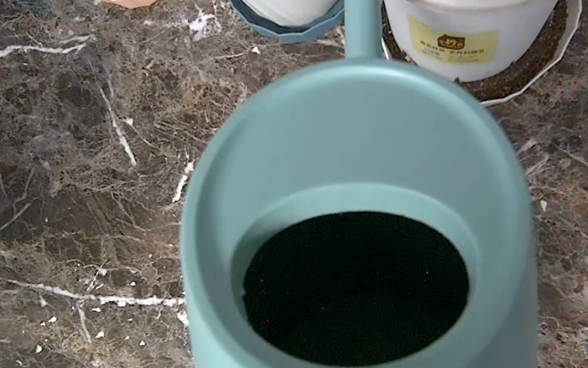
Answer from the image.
Query: From where the camera sits, does the point at [13, 4] lie nearer than the point at [154, 275]? Answer in JSON.
Result: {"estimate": false}
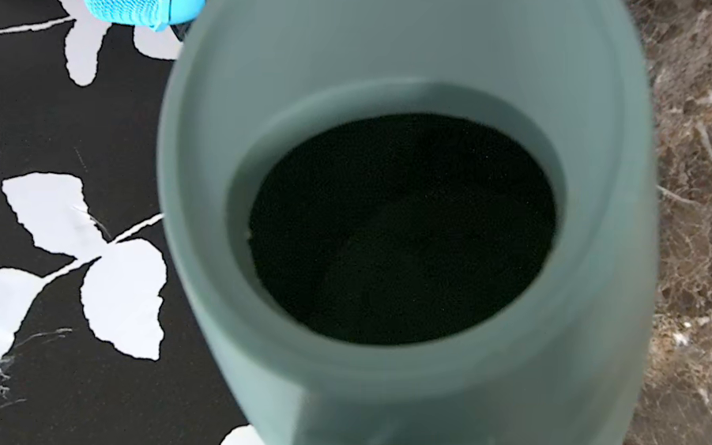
Query: From where the camera sits, does the point at [679, 41] lie nearer than the point at [50, 401]? Answer in JSON.
Result: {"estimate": true}
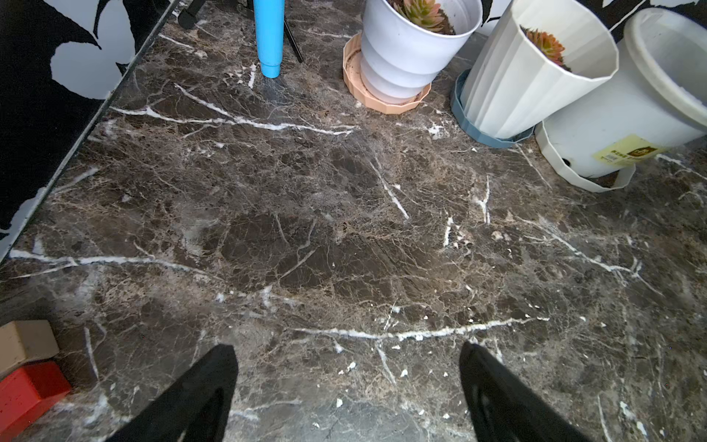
Query: From where the camera sits, does the peach saucer at pixel [381, 106] lie nearer than the point at [210, 353]? Answer in JSON.
Result: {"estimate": false}
